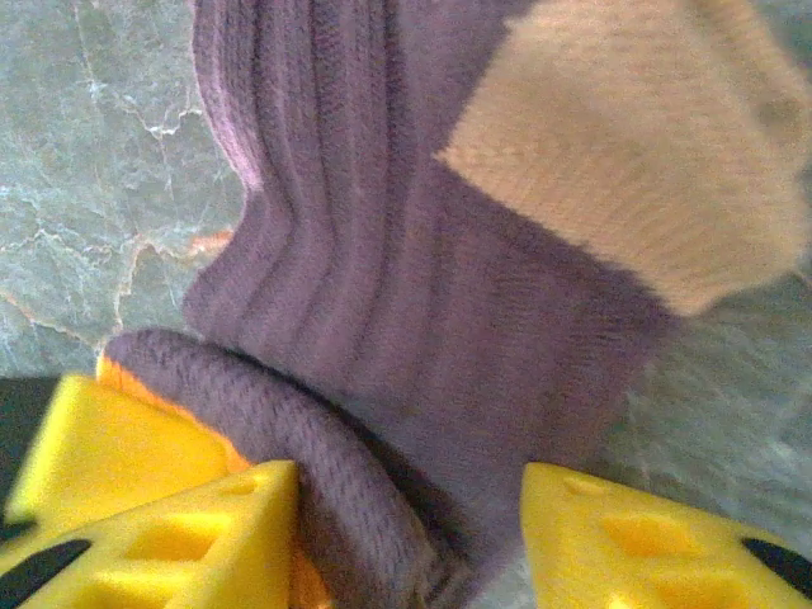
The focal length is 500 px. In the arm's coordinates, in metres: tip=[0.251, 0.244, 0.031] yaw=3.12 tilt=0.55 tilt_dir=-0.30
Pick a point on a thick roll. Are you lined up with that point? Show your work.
Thick roll: pixel (317, 470)
Spot straight below the gripper: (413, 486)
Error right in the image ≈ -0.014 m
Error up in the image ≈ 0.005 m
Image right, in the arm's axes = (cos(yaw), sin(yaw)) = (cos(3.12), sin(3.12)) = (-1.000, 0.022)
Image up, in the arm's axes = (-sin(yaw), cos(yaw)) = (-0.022, -1.000)
Move = error right × image right + error up × image up = -0.014 × (-1.000, 0.022) + 0.005 × (-0.022, -1.000) = (0.014, -0.005) m
Target = tip + move = (0.251, 0.244) + (0.014, -0.005) = (0.265, 0.239) m
Distance to move = √(0.014² + (-0.005)²) = 0.015 m
Lined up (within 0.02 m)? 0.015 < 0.02, so yes
